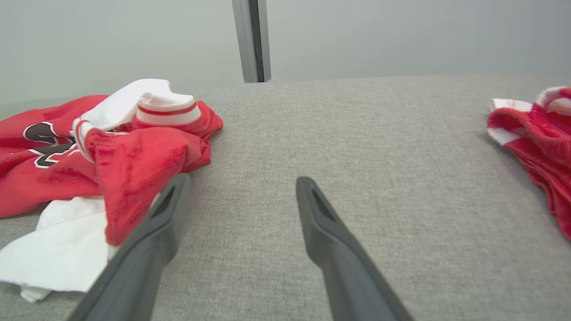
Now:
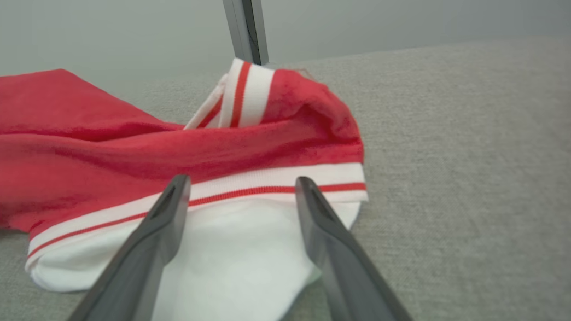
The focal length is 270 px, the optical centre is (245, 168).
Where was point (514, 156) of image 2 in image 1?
[427, 148]
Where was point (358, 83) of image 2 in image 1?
[337, 100]
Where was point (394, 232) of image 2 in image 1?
[344, 184]
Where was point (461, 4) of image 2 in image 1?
[434, 43]
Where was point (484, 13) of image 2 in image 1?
[454, 51]
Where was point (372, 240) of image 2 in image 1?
[331, 188]
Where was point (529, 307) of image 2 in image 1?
[412, 220]
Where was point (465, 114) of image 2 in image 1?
[404, 123]
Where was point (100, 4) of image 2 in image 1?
[129, 21]
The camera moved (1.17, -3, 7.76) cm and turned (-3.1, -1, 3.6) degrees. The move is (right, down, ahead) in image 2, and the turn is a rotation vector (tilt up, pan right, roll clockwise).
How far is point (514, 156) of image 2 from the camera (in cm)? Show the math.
Same point in image 1: (427, 148)
Lens distortion: too large to triangulate
Depth by eye ≈ 12.9 cm
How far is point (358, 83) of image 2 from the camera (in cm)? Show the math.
Same point in image 1: (337, 100)
Lens distortion: small
Corrected for the turn = (337, 100) rotated by (3.1, 1, -3.6) degrees = (339, 78)
Disparity in x = 339 - 358 = -19 px
Pixels from centre = 339 - 245 = 94 px
Depth = (focal length · move right - pixels from centre · move ahead) / disparity = (270 · 1.17 - 94 · 7.76) / (-19) = (315.9 - 729.44) / (-19) = -413.54 / (-19) = 21.8 cm
